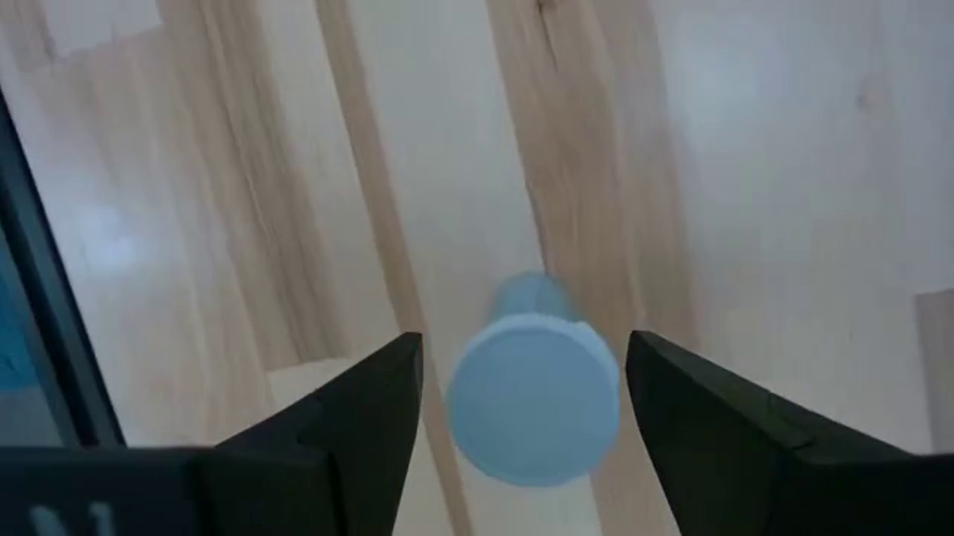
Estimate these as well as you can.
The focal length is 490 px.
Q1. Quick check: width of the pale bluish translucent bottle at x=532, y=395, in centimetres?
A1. 2.5 cm

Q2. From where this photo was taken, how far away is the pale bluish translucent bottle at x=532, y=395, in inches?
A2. 2.8 in

